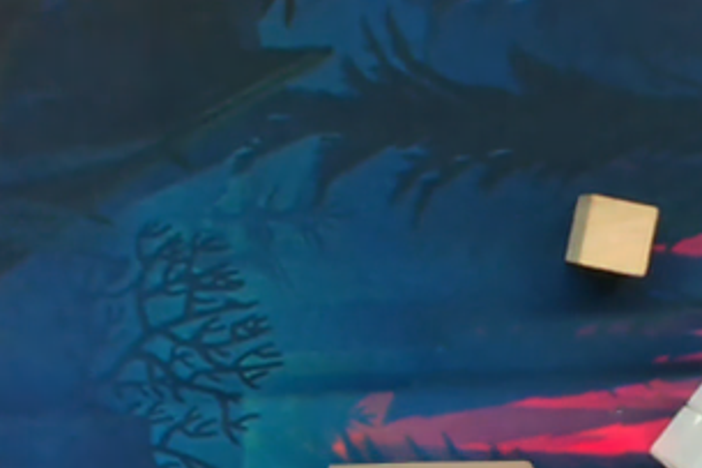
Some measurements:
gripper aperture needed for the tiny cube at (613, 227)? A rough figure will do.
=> Just about 2 cm.
